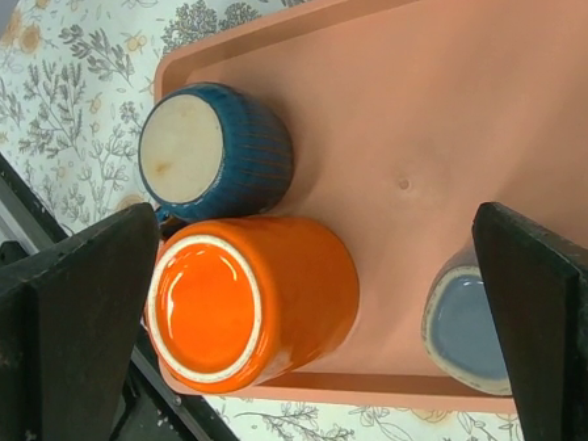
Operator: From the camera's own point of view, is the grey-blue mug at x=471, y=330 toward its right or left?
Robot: right
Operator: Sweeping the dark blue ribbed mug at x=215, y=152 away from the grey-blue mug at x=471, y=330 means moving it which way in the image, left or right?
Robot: left
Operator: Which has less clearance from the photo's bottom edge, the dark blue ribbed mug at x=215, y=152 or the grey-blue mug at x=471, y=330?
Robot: the grey-blue mug
